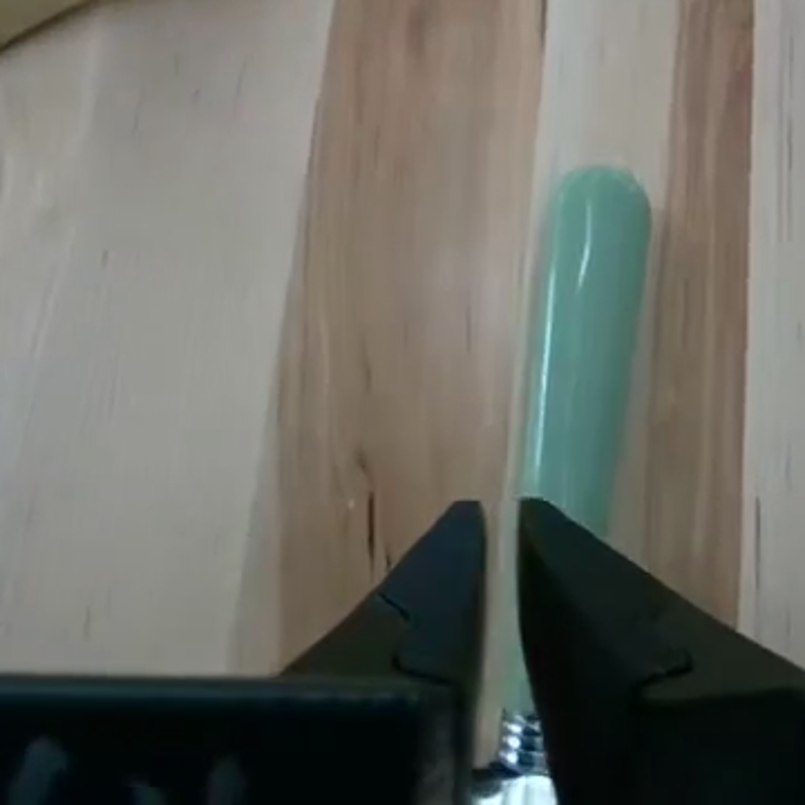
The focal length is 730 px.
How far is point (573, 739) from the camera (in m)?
0.08
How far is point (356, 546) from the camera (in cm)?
12.3
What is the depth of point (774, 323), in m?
0.13
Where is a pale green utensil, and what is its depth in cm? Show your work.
Pixel: (582, 336)
Edges: (531, 342), (633, 355)
Size in pixels = √((633 - 531)² + (355 - 342)²) = 103 px
True size ≈ 1.9 cm
Distance = focal length · true size / size in pixels = 730 · 1.9 / 103 = 13.5 cm
